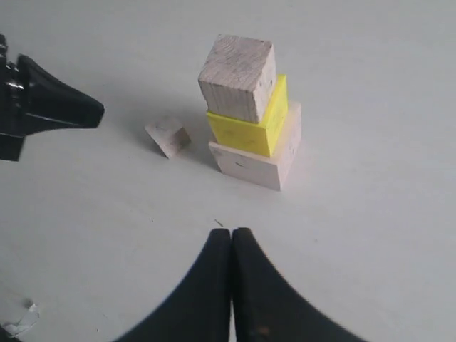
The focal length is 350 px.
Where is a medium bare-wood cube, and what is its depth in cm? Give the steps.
Position in the image: (238, 76)
Endpoints: (228, 116), (247, 37)
Span in pixels = sqrt((247 - 228)^2 + (116 - 37)^2) = 81 px
Real span ≈ 6.7 cm
Depth = focal length * real span / span in pixels = 350 * 6.7 / 81 = 29.0 cm
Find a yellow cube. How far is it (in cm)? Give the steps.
Position in the image: (244, 135)
Endpoints: (220, 144), (288, 108)
Span in pixels = sqrt((288 - 220)^2 + (144 - 108)^2) = 77 px
Real span ≈ 8.1 cm
Depth = focal length * real span / span in pixels = 350 * 8.1 / 77 = 36.8 cm
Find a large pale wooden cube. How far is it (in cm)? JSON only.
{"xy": [265, 171], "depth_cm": 38.8}
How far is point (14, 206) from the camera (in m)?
0.503
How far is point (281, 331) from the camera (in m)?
0.063
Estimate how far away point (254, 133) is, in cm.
32.7
